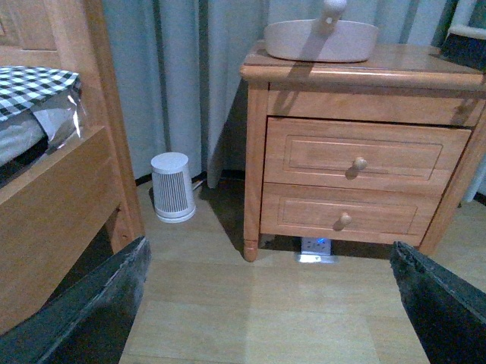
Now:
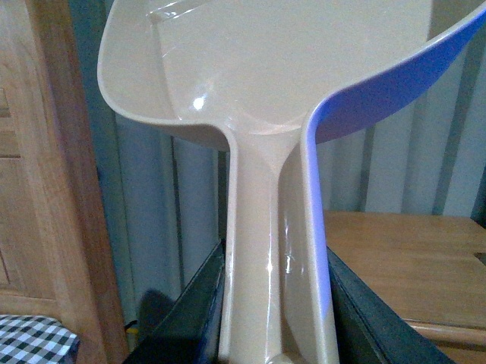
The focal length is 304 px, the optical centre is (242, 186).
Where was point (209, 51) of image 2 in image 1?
out of view
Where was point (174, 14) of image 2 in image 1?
out of view
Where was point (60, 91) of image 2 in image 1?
out of view
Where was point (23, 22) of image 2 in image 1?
out of view
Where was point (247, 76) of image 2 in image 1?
out of view
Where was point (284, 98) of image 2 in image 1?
out of view
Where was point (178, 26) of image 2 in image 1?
out of view
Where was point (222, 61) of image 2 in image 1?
out of view
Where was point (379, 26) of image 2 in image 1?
out of view
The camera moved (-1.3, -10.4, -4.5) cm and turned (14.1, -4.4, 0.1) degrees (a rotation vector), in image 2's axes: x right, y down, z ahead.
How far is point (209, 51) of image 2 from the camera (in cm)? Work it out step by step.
Same point in image 1: out of view, so can't triangulate
Depth ~ 21.4 cm
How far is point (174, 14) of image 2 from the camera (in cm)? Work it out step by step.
Same point in image 1: out of view, so can't triangulate
Depth ~ 22.8 cm
